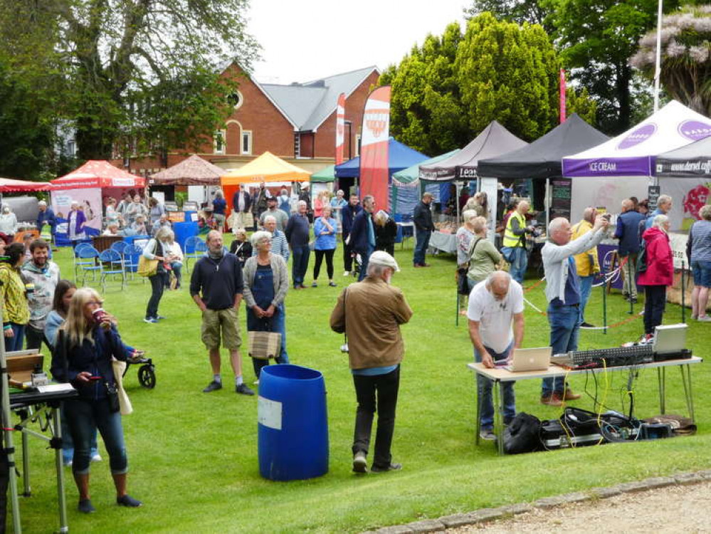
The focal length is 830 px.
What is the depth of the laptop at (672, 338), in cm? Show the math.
Endpoints: (652, 338), (686, 338)
Real span ≈ 31.8 cm
Span in pixels = 686 − 652 = 34 px
Distance from the camera = focal length × real span ÷ span in pixels = 830 × 31.8 ÷ 34 = 776.3 cm
